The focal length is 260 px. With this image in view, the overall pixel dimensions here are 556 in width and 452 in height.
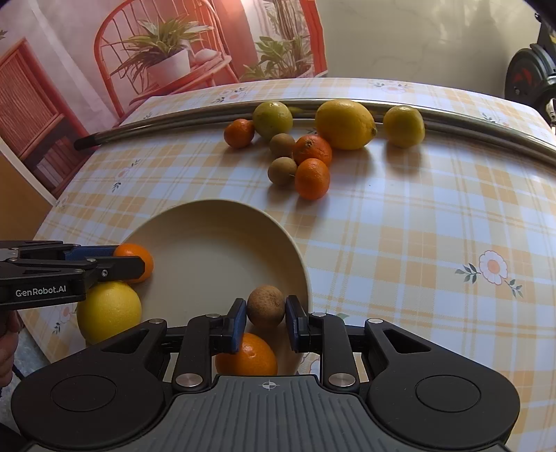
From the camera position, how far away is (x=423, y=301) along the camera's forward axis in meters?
0.157

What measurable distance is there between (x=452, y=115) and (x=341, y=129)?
14.7 centimetres

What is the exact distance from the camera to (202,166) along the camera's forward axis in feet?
0.994

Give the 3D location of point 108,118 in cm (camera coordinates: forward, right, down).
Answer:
(59.5, -46.5, -36.7)

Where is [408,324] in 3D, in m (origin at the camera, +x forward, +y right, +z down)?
(0.152, 0.097, 0.055)

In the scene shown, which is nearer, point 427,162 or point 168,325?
point 168,325

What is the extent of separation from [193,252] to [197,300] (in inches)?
1.85

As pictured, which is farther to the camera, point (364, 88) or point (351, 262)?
point (364, 88)

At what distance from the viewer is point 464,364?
52 millimetres

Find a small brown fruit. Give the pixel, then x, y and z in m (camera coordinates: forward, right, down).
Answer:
(266, 306), at (0.133, 0.000, 0.033)

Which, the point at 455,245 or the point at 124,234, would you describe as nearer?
the point at 455,245

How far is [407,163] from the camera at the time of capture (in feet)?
0.741

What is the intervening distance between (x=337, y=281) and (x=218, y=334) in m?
0.116

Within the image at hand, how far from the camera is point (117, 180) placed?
0.350 m

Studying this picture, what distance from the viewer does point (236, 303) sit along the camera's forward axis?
12.8cm

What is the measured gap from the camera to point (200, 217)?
228mm

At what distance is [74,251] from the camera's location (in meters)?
0.181

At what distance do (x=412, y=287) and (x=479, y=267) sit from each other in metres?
0.065
